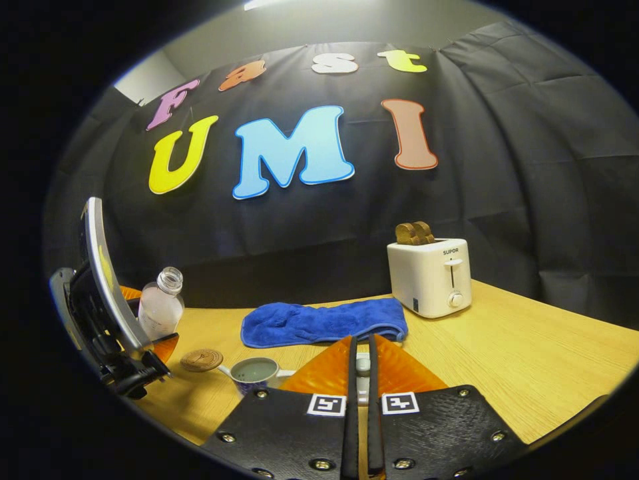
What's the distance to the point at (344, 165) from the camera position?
The point at (344, 165) sits about 58.1 centimeters away.
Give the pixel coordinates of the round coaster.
(202, 361)
